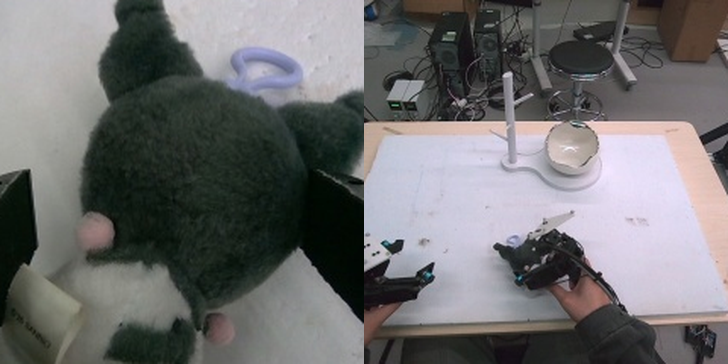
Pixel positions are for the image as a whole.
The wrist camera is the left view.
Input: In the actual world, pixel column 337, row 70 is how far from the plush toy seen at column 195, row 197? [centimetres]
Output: It comes to 10.1 centimetres.
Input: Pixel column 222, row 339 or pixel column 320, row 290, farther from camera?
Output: The more distant is pixel column 320, row 290.
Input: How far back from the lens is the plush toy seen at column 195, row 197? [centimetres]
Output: Its depth is about 8.2 centimetres.
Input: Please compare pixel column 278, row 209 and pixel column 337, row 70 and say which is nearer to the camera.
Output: Pixel column 278, row 209 is closest.
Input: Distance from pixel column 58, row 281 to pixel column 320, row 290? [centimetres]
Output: ~8.3 centimetres
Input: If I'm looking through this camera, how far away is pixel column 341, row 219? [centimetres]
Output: 8.4 centimetres, roughly.
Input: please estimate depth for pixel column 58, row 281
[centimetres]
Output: Close to 7.7 centimetres.
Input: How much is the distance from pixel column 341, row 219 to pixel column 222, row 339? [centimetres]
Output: About 4.3 centimetres apart.
